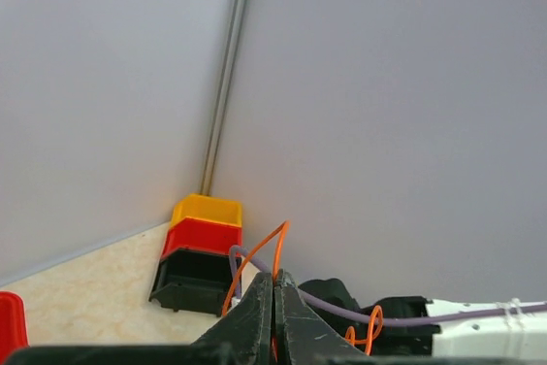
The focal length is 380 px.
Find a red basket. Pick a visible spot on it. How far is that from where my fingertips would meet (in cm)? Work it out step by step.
Where the fingertips would meet: pixel (275, 281), depth ≈ 14.9 cm
Red basket: pixel (193, 234), depth ≈ 95.0 cm
Forward = object depth - fingertip depth = 95.0 - 14.9 = 80.1 cm
Right of the fingertips ≈ -19.9 cm
Down from the fingertips ≈ -1.5 cm
Distance = sqrt(forward^2 + right^2 + down^2) = sqrt(80.1^2 + (-19.9)^2 + (-1.5)^2) = 82.5 cm
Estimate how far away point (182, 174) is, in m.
1.010
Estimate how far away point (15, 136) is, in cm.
62.4
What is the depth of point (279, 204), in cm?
97.1
